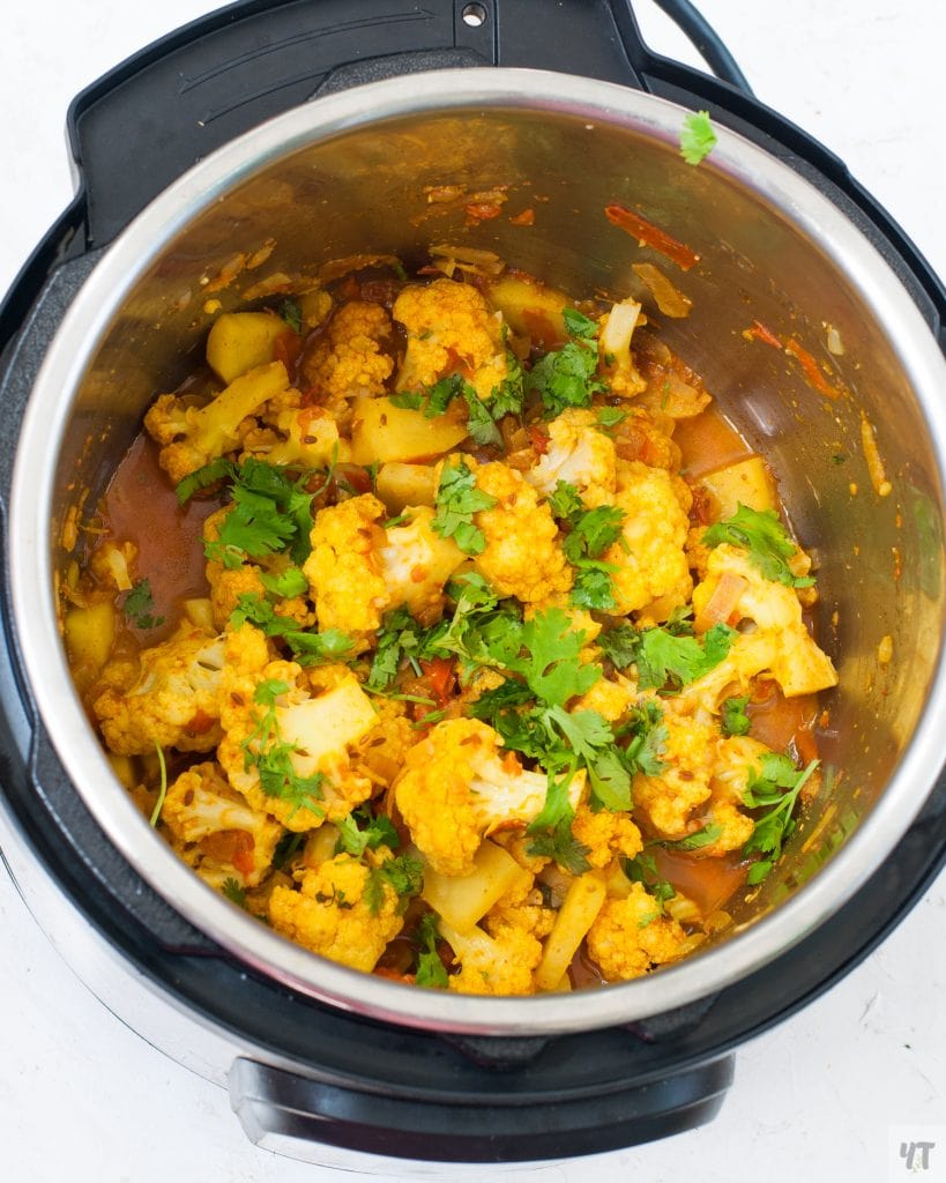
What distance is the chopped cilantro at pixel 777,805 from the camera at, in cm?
Estimated at 51.1 cm.

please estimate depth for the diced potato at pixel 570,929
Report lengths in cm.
Its depth is about 48.8 cm.

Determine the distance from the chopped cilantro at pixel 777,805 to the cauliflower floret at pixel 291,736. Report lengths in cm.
14.4 cm

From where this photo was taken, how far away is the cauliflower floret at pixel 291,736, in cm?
The cauliflower floret at pixel 291,736 sits about 47.2 cm away.

